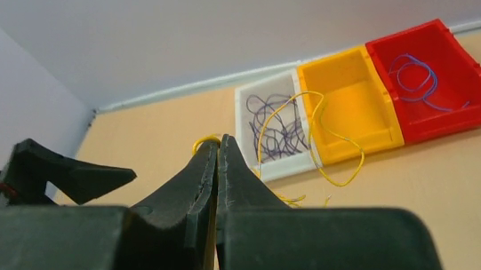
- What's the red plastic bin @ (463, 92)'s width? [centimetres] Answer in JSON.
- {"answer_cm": 12.1}
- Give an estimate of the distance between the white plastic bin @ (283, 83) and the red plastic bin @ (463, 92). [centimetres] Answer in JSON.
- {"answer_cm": 28.0}
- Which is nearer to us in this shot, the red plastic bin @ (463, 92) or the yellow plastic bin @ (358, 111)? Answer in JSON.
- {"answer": "red plastic bin"}
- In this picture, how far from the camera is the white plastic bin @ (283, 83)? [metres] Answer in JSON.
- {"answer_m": 0.640}
